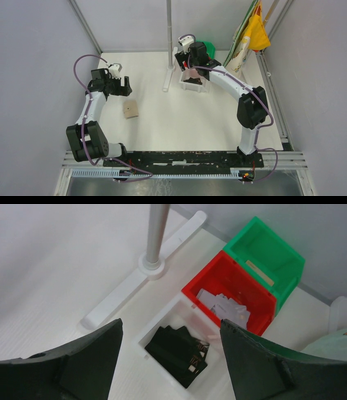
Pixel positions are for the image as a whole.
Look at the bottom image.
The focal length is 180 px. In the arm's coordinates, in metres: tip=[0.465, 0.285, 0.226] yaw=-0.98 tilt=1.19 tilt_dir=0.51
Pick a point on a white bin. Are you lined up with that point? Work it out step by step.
White bin: pixel (158, 324)
Going straight down, the gripper lands at: (153, 341)
Error right in the picture ≈ 0.009 m
Error up in the picture ≈ 0.033 m
Picture right, in the arm's axes = (cos(yaw), sin(yaw)) = (cos(-0.98), sin(-0.98)) = (0.557, -0.830)
Picture up, in the arm's axes = (-sin(yaw), cos(yaw)) = (0.830, 0.557)
Move = error right · picture right + error up · picture up = 0.009 · (0.557, -0.830) + 0.033 · (0.830, 0.557) = (0.032, 0.011) m
Target = tip + move = (0.465, 0.285) + (0.032, 0.011) = (0.497, 0.296) m
Length of the move = √(0.032² + 0.011²) = 0.034 m
Lined up (within 0.02 m)? 0.034 ≥ 0.02, so no
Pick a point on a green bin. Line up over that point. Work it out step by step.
Green bin: pixel (286, 254)
Going straight down, the gripper lands at: (153, 341)
Error right in the picture ≈ 0.286 m
Error up in the picture ≈ 0.186 m
Picture right, in the arm's axes = (cos(yaw), sin(yaw)) = (cos(-0.98), sin(-0.98)) = (0.557, -0.830)
Picture up, in the arm's axes = (-sin(yaw), cos(yaw)) = (0.830, 0.557)
Move = error right · picture right + error up · picture up = 0.286 · (0.557, -0.830) + 0.186 · (0.830, 0.557) = (0.314, -0.134) m
Target = tip + move = (0.465, 0.285) + (0.314, -0.134) = (0.779, 0.151) m
Length of the move = √(0.314² + (-0.134)²) = 0.341 m
Lined up before the move (within 0.02 m)? 0.341 ≥ 0.02, so no
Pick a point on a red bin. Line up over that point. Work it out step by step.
Red bin: pixel (261, 295)
Going straight down, the gripper lands at: (153, 341)
Error right in the picture ≈ 0.204 m
Error up in the picture ≈ 0.083 m
Picture right, in the arm's axes = (cos(yaw), sin(yaw)) = (cos(-0.98), sin(-0.98)) = (0.557, -0.830)
Picture up, in the arm's axes = (-sin(yaw), cos(yaw)) = (0.830, 0.557)
Move = error right · picture right + error up · picture up = 0.204 · (0.557, -0.830) + 0.083 · (0.830, 0.557) = (0.183, -0.123) m
Target = tip + move = (0.465, 0.285) + (0.183, -0.123) = (0.648, 0.162) m
Length of the move = √(0.183² + (-0.123)²) = 0.220 m
Lined up before the move (within 0.02 m)? 0.220 ≥ 0.02, so no
